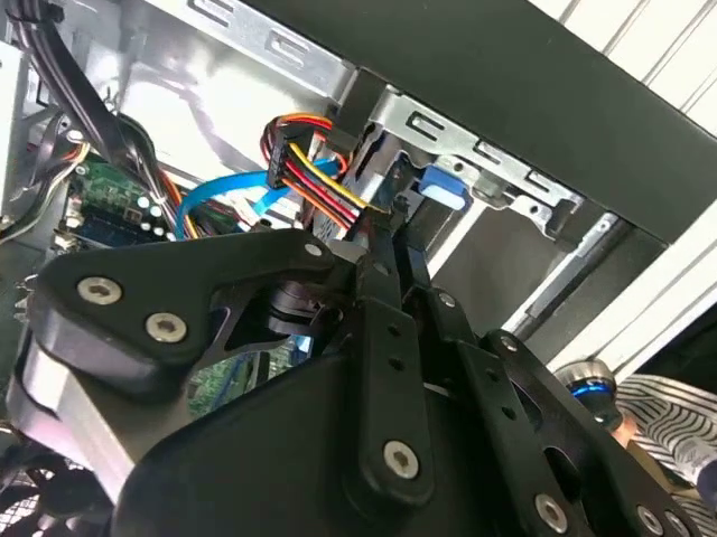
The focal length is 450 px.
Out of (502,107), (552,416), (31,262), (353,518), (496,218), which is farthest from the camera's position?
(31,262)

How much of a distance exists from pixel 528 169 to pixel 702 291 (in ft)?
1.216

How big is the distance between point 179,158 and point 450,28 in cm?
24.3

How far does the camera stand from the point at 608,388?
435 mm

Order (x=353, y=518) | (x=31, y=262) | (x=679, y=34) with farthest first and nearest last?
1. (x=31, y=262)
2. (x=679, y=34)
3. (x=353, y=518)

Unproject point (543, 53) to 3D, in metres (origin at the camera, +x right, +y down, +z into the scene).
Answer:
(0.053, -0.061, 0.125)

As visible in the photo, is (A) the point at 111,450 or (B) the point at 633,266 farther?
(B) the point at 633,266

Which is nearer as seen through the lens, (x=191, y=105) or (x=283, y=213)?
(x=191, y=105)

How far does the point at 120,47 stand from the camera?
218 mm

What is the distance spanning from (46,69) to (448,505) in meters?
0.191

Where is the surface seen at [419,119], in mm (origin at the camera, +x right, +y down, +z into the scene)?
(19, -46, 137)

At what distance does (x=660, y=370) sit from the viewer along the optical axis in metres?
0.720

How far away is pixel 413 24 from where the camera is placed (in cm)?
12.0

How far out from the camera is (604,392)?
0.431 meters

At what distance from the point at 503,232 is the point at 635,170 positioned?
10.1 cm

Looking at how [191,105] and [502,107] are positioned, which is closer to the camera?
[502,107]

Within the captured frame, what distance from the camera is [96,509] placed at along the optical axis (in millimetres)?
329

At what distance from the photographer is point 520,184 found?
0.152m

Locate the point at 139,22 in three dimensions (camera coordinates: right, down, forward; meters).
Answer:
(-0.107, -0.120, 0.217)

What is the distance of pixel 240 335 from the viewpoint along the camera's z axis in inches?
4.03

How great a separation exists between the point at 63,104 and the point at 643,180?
0.214 metres

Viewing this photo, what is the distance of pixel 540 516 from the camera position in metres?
0.064

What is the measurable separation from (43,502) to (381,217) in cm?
34.7
